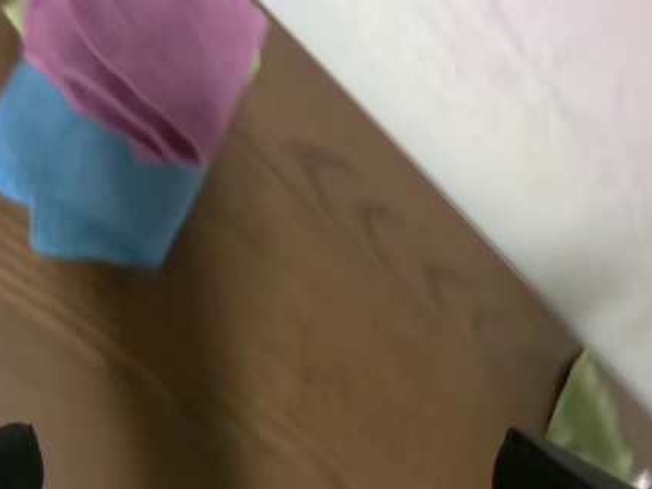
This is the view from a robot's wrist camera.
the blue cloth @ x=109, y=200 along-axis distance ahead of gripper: 231 mm
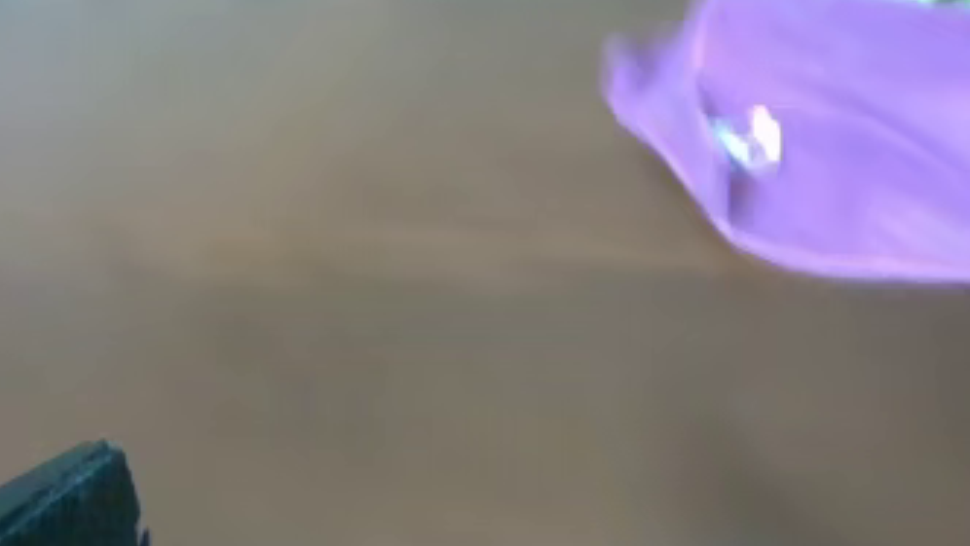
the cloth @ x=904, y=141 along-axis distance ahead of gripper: 255 mm
